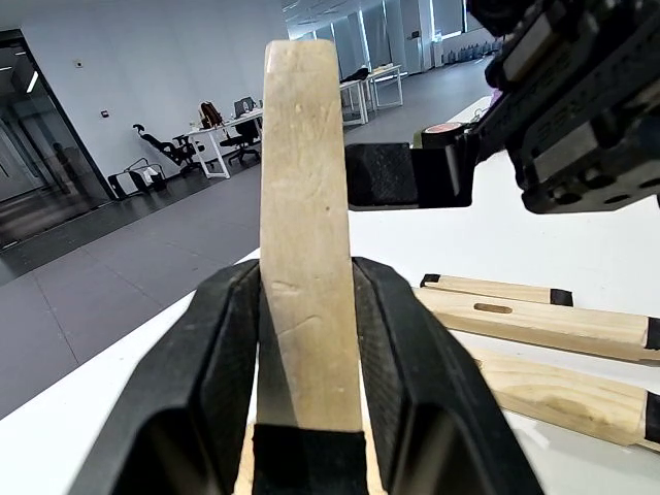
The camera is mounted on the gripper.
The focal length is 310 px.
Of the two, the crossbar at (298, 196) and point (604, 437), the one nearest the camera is the crossbar at (298, 196).
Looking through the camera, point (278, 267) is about 9.2 cm away.
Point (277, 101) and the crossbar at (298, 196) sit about 3.6 cm from each other.
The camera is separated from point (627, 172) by 7.7 cm.
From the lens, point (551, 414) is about 21.9 cm away.
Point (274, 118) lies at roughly 10.7 cm from the camera.
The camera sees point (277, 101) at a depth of 10.8 cm.
